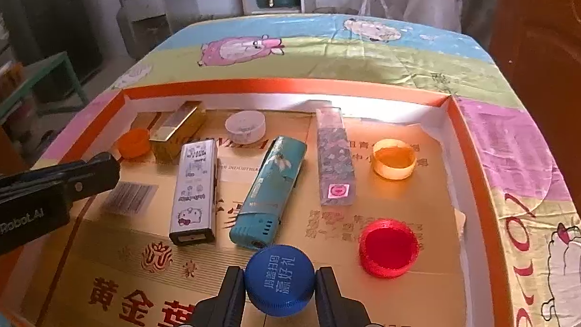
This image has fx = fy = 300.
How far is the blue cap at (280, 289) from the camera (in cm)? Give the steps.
Real span ≈ 3.1 cm
Endpoints: (277, 244), (283, 317)
Apparent span = √((283 - 277)² + (317 - 244)²) = 73 px
Distance = focal length × real span / apparent span = 300 × 3.1 / 73 = 12.7 cm
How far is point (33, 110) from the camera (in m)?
1.400
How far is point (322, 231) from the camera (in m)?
0.162
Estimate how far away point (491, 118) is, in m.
0.229
